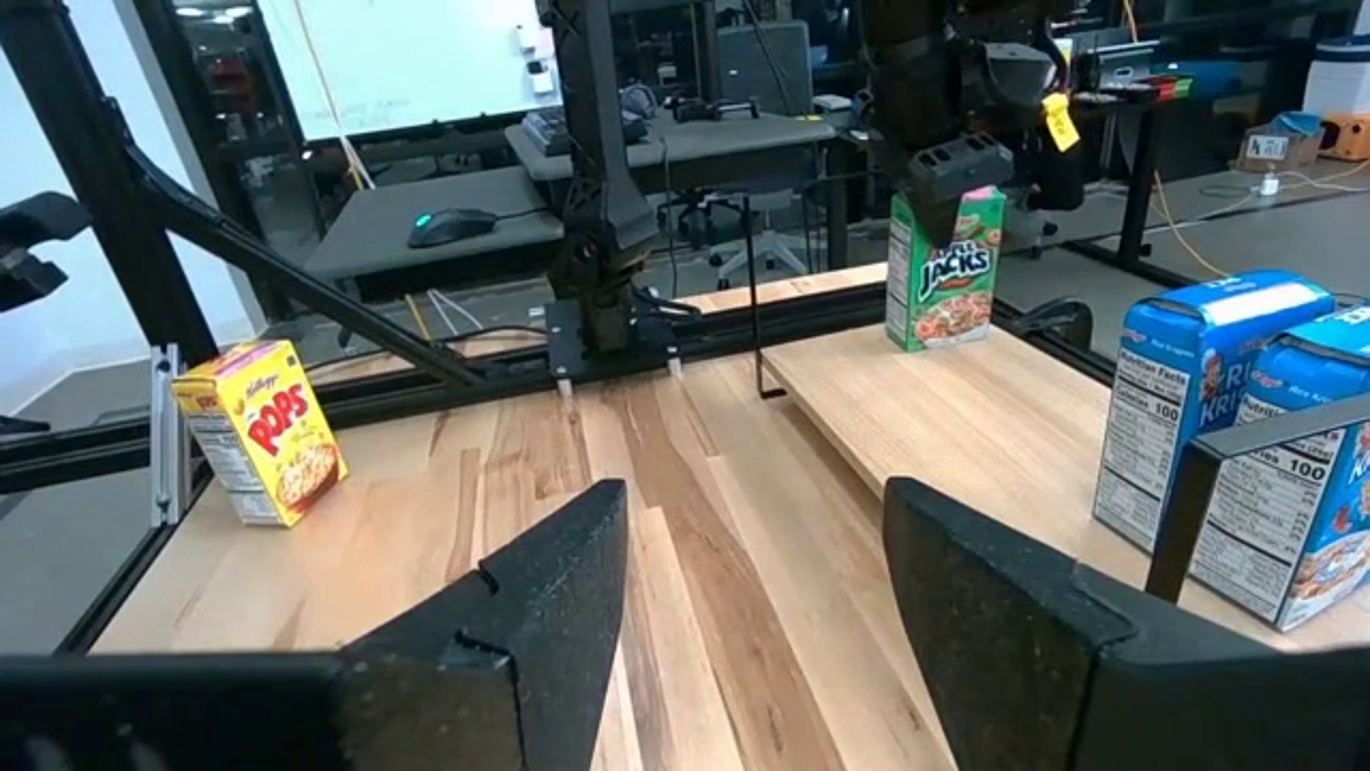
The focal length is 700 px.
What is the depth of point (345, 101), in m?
2.94
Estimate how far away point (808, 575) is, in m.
0.42
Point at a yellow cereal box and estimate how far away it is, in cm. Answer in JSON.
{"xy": [245, 395], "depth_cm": 47.9}
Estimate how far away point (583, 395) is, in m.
0.66
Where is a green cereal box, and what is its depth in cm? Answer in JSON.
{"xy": [938, 300], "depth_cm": 54.2}
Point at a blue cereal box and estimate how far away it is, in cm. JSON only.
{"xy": [1195, 330], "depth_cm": 28.8}
